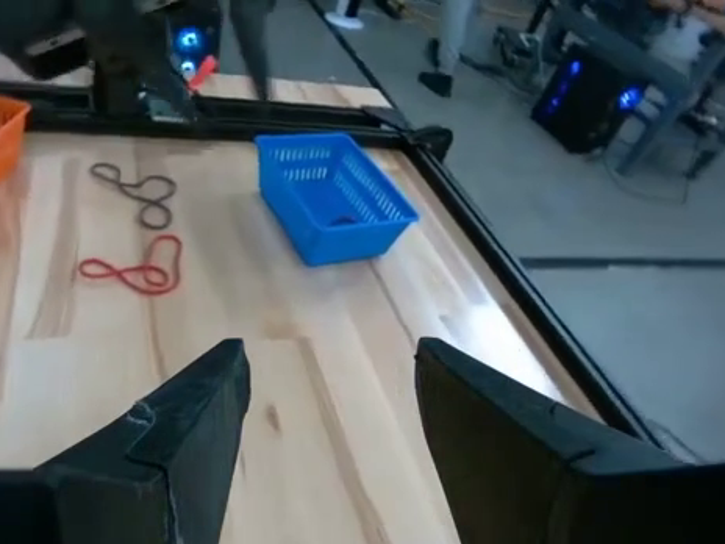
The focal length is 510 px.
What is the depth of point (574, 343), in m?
0.46
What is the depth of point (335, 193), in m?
0.57
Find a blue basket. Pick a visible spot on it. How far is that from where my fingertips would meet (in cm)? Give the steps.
Where the fingertips would meet: at (342, 363), depth ≈ 10.9 cm
Blue basket: at (342, 210), depth ≈ 54.9 cm
Ahead = object depth - fingertip depth = 54.9 - 10.9 = 44.0 cm
Right of the fingertips ≈ 4.3 cm
Down from the fingertips ≈ -9.0 cm
Total distance = √(ahead² + right² + down²) = √(44.0² + 4.3² + (-9.0)²) = 45.1 cm
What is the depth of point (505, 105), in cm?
329.5
